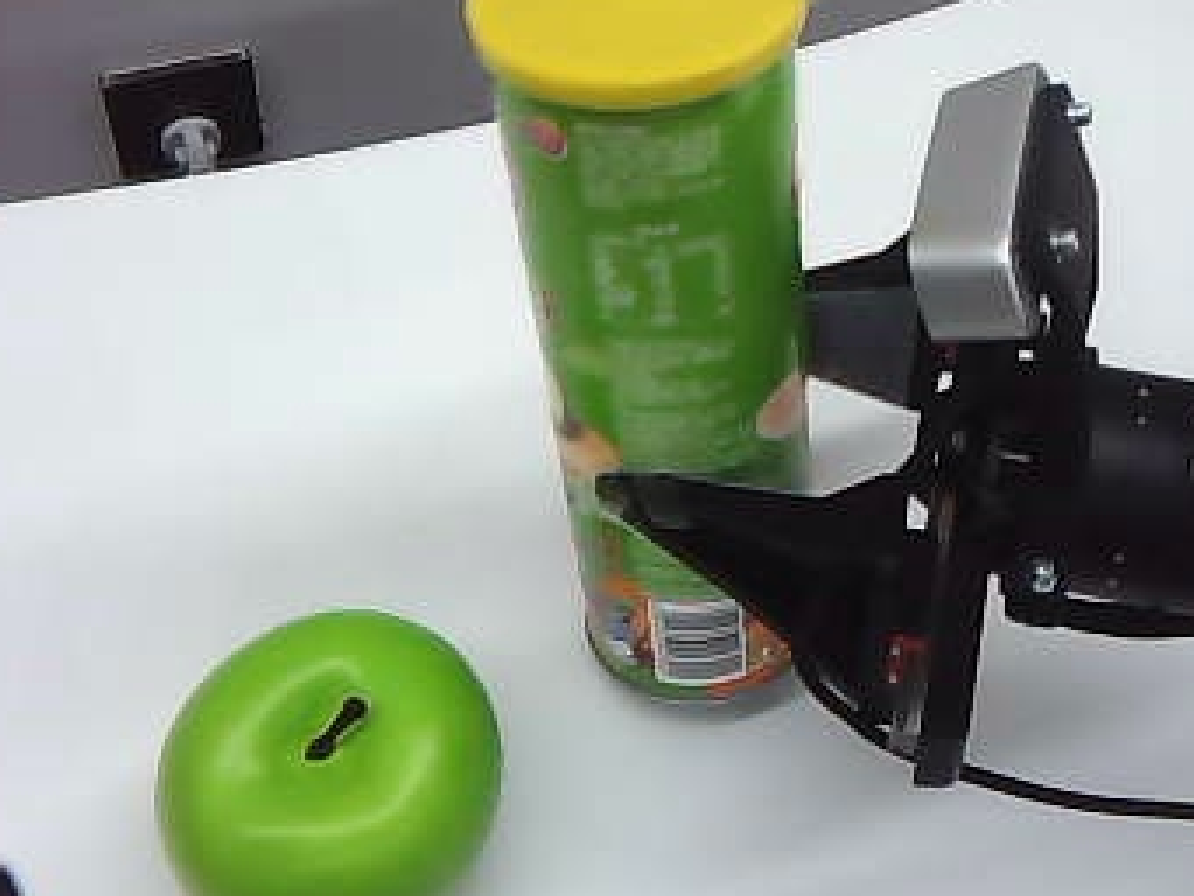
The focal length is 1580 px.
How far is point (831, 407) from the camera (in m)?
0.532
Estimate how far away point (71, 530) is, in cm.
46.7
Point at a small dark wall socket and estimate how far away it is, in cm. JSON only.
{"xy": [194, 89], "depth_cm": 99.2}
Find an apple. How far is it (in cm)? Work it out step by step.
Pixel: (334, 754)
Opposite edges: (159, 782), (498, 782)
Span in pixels = 498 - 159 = 339 px
Actual span ~ 7.7 cm
Distance = focal length * actual span / span in pixels = 1580 * 7.7 / 339 = 35.9 cm
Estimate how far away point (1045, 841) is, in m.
0.448
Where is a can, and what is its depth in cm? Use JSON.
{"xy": [639, 26], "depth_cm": 30.1}
